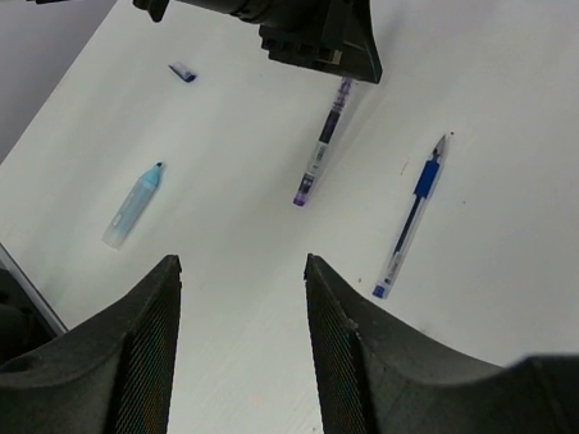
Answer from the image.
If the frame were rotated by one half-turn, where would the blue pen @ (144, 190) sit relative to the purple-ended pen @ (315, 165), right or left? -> Right.
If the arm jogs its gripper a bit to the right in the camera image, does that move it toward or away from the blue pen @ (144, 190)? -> Away from.
